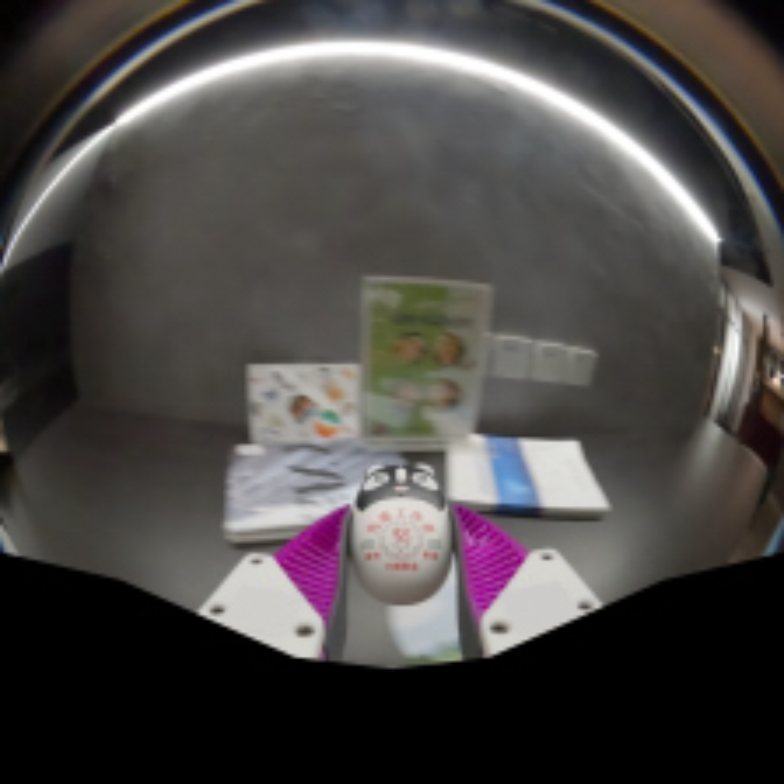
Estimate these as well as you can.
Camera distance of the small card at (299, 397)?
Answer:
approx. 56.4 centimetres
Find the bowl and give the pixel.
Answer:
not found
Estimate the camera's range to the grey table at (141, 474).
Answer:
approx. 38.8 centimetres
